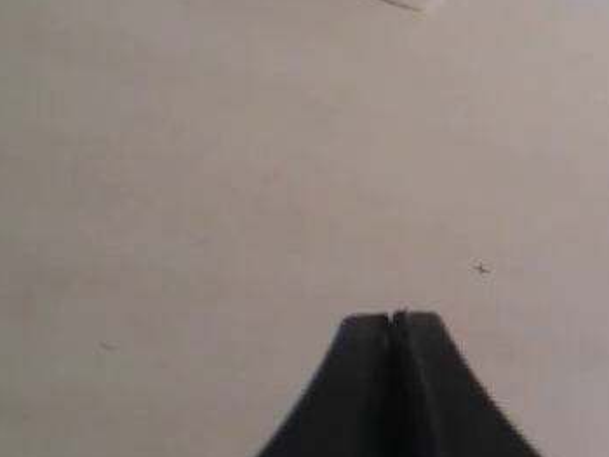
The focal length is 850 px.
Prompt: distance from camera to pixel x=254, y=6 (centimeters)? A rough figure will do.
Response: About 52 cm.

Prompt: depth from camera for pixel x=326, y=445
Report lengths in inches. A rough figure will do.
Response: About 3 in.

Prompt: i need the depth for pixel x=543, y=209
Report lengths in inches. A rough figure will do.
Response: About 21 in.

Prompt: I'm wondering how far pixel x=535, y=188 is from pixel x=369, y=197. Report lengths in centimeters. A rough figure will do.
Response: About 14 cm.

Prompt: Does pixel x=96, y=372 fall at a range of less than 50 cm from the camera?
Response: Yep.

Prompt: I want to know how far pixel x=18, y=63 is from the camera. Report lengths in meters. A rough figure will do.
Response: About 0.39 m.

